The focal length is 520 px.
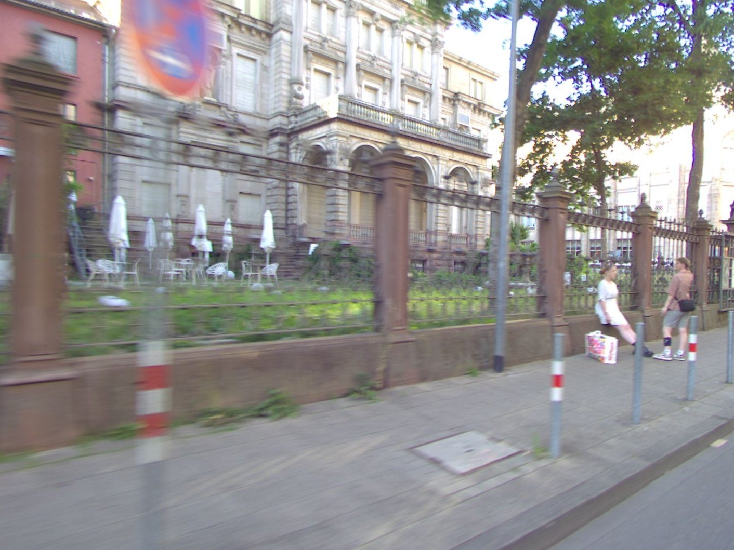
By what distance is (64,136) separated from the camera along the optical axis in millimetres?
3661

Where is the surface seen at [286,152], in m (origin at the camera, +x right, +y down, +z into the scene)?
(-0.77, -1.13, 4.97)

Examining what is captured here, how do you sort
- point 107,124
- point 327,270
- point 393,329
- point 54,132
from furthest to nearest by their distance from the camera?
point 393,329, point 327,270, point 107,124, point 54,132

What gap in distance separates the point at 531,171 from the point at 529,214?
5.41 meters

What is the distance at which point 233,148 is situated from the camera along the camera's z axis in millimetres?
4564

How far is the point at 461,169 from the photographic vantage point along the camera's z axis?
21.6 ft

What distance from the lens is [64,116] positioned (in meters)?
3.58

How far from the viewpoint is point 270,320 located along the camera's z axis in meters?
6.06

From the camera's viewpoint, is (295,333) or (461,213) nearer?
(295,333)

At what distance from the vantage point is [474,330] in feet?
21.6

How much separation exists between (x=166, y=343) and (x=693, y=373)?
6880 millimetres

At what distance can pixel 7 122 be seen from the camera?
11.2 feet

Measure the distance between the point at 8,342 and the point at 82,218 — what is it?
20.5 meters

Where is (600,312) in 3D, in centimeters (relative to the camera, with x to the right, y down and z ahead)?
(403, 62, 887)

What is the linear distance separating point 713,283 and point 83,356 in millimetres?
14372

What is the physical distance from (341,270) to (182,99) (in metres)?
3.24

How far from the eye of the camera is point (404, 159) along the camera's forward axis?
5664 mm

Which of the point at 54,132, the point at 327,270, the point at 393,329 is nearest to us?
the point at 54,132

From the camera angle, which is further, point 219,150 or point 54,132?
point 219,150

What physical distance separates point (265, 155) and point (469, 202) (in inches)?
118

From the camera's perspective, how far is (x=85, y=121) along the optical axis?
12.3 feet

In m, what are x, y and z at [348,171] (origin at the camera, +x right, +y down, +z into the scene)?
(-0.19, -1.04, 5.38)

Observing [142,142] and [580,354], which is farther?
[580,354]
